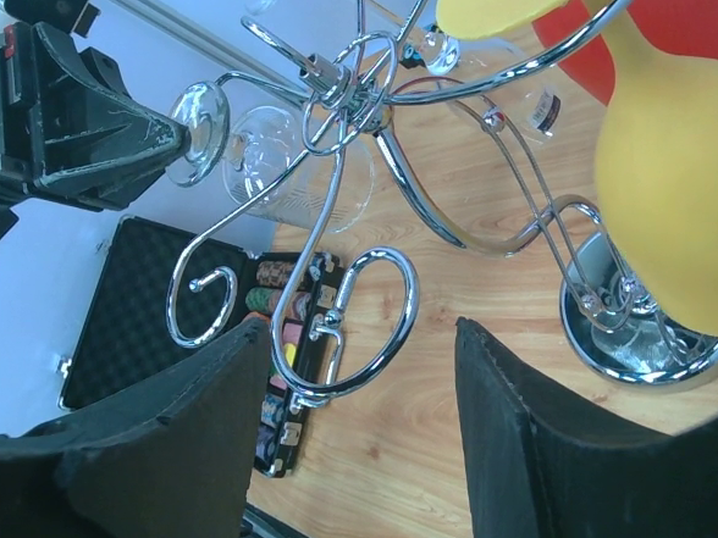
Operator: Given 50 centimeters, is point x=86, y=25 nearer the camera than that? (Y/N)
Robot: Y.
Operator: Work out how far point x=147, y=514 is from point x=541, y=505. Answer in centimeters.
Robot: 5.4 centimeters or so.
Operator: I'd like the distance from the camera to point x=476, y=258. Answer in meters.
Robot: 0.558 meters or so.
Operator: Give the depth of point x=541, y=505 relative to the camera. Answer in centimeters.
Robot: 6.3 centimeters.
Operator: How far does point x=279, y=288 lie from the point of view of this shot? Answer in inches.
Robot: Depth: 31.1 inches.
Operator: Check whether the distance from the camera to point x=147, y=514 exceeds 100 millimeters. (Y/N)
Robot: N.
